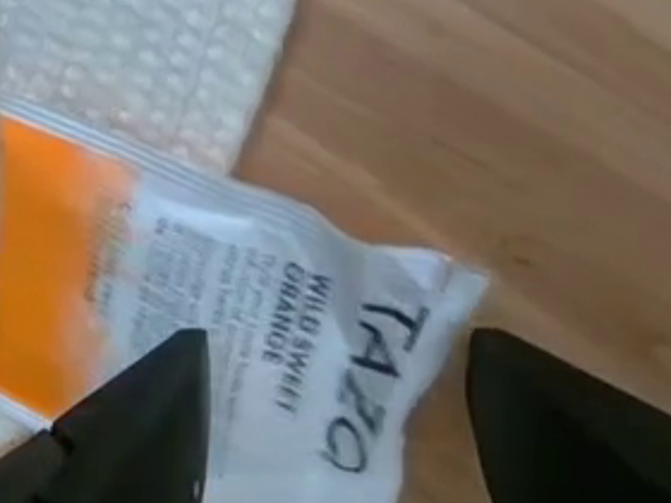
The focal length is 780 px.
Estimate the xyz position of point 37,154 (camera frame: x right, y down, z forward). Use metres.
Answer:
(-0.052, -0.017, 0.131)

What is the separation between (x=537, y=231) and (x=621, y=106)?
0.02 meters

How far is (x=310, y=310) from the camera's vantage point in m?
0.12

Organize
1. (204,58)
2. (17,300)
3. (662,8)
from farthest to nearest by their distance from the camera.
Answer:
1. (17,300)
2. (204,58)
3. (662,8)

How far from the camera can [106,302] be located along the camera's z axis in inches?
5.38

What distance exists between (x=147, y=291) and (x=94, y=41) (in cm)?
4.2

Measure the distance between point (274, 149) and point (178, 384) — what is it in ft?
0.14

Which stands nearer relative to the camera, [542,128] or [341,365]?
[542,128]

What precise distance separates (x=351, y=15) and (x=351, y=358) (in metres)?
0.05

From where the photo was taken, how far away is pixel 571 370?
0.312ft

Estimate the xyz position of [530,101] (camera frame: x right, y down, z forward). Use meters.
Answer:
(0.024, -0.019, 0.099)

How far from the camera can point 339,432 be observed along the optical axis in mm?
125

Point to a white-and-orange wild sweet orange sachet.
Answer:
[219,358]

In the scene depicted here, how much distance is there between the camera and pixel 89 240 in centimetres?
13.3

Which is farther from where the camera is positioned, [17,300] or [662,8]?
[17,300]

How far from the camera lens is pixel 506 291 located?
0.11 meters

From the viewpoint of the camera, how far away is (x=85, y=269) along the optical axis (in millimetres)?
136

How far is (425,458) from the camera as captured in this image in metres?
0.12
